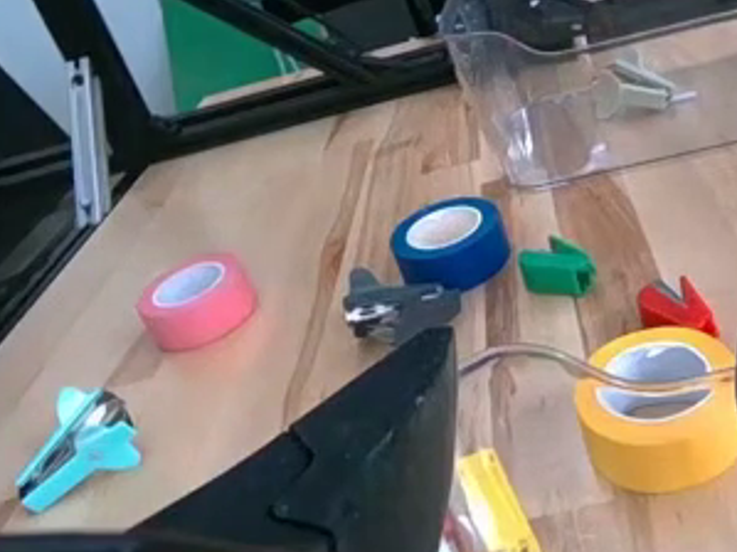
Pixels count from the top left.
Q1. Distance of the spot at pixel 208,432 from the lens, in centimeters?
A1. ~39.6cm.

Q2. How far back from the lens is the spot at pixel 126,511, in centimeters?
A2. ~37.0cm.

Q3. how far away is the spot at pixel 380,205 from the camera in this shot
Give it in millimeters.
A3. ~543mm.

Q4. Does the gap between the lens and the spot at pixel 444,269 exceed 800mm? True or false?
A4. False.

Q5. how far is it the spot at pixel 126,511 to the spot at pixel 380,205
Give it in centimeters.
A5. ~25.1cm.

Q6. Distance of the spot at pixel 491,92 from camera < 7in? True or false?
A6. False.

